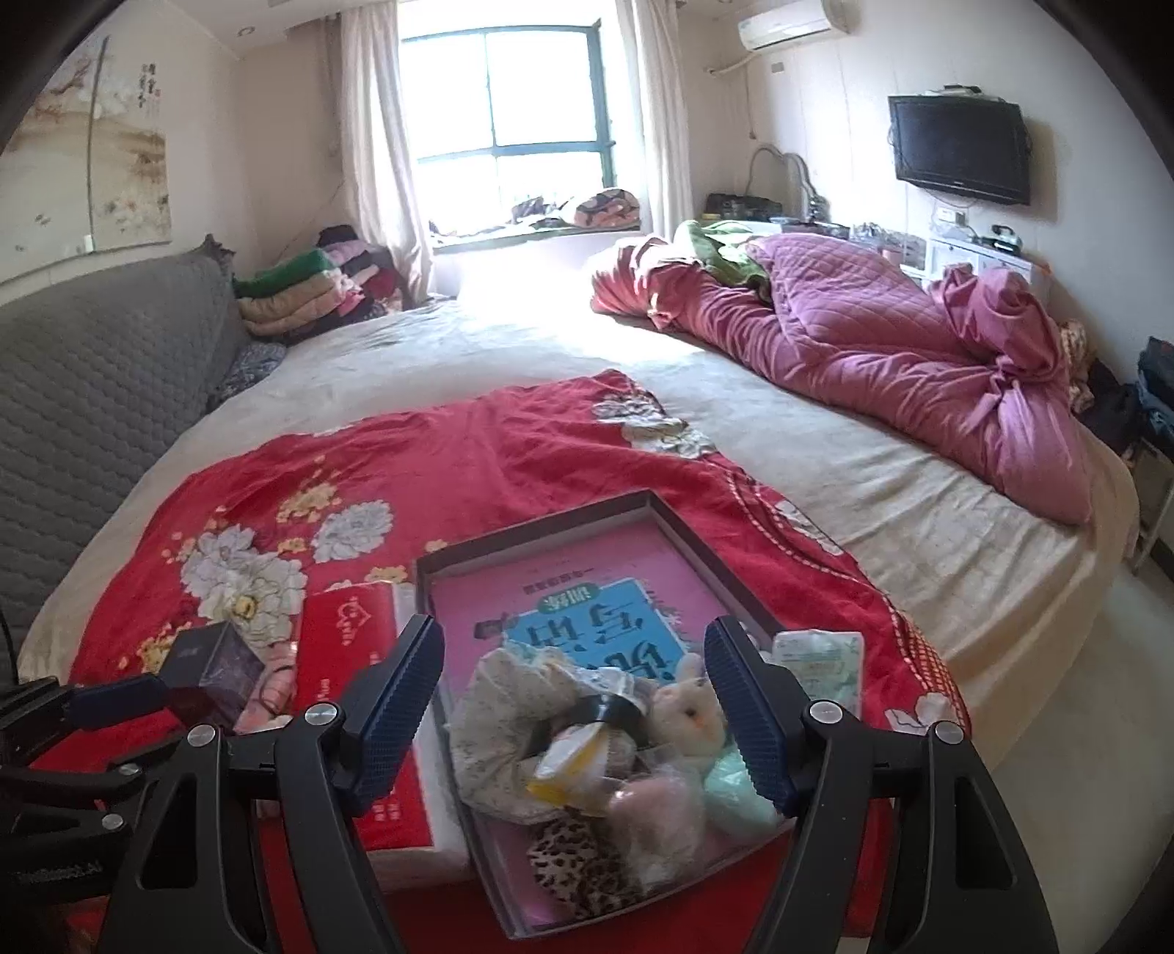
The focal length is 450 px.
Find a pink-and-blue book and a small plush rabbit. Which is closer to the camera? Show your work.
Pink-and-blue book: pixel (580, 624), depth: about 33.3 cm
Small plush rabbit: pixel (690, 715), depth: about 22.7 cm
Depths: 22.7 < 33.3
Closer: small plush rabbit
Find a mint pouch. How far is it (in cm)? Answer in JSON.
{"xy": [737, 789], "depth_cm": 17.7}
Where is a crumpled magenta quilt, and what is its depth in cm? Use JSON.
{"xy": [880, 367], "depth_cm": 53.9}
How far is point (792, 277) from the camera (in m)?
0.808
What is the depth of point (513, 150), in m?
2.699
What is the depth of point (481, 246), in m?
2.509
